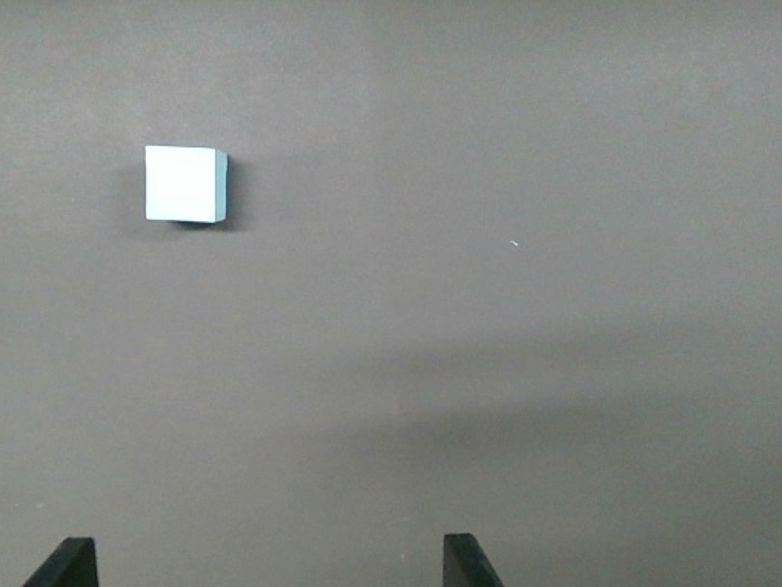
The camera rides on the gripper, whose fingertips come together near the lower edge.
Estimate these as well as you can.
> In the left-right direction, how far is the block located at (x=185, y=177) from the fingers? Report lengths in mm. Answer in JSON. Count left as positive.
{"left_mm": 93}
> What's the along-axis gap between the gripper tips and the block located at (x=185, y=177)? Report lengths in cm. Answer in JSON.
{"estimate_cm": 33.7}
